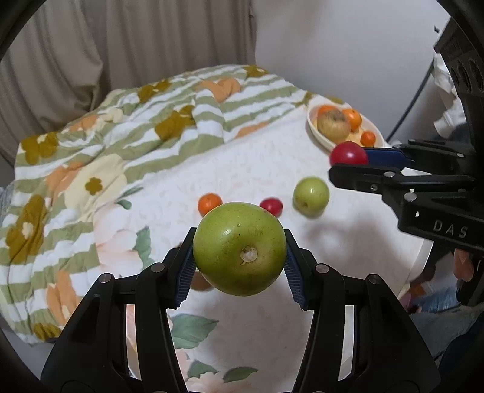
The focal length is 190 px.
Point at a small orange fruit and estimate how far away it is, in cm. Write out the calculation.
Location: (209, 201)
Endpoints: (198, 209), (218, 195)
Apparent size = sqrt((218 - 198)**2 + (209 - 195)**2) = 24 px
Physical size ~ 3.4 cm
Depth = focal length * physical size / apparent size = 190 * 3.4 / 24 = 26.9 cm
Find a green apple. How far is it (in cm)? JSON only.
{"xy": [239, 240], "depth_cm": 8.1}
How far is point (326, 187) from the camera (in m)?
0.248
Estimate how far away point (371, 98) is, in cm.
69.4
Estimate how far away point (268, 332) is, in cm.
17.1
